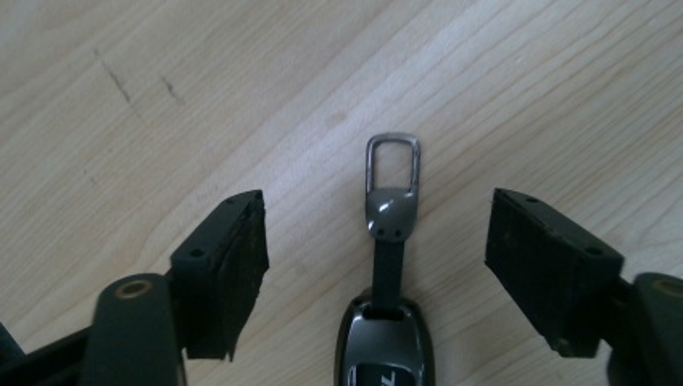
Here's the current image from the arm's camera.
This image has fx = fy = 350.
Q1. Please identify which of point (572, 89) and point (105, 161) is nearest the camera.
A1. Point (572, 89)

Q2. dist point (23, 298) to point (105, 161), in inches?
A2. 3.8 inches

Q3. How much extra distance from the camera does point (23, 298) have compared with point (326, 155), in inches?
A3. 1.7 inches

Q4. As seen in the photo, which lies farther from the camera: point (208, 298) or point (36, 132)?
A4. Point (36, 132)

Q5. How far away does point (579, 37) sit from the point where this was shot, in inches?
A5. 4.9 inches

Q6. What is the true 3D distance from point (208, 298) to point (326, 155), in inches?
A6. 3.6 inches

